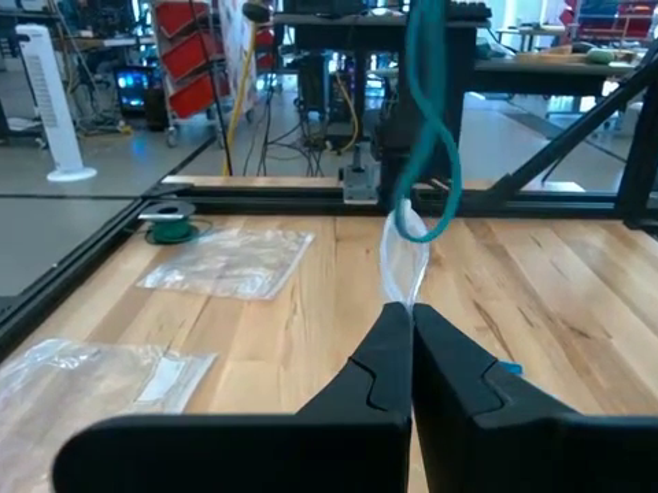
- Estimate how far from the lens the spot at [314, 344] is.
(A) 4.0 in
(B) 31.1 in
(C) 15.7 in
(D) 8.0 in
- (C)
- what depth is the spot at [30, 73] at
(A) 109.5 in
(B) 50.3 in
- (A)
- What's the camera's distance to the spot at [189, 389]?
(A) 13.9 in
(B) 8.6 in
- (A)
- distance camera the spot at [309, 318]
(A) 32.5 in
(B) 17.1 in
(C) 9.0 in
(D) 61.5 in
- (B)
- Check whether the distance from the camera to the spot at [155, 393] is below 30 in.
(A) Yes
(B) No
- (A)
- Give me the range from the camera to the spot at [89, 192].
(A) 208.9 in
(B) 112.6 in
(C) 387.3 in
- (B)
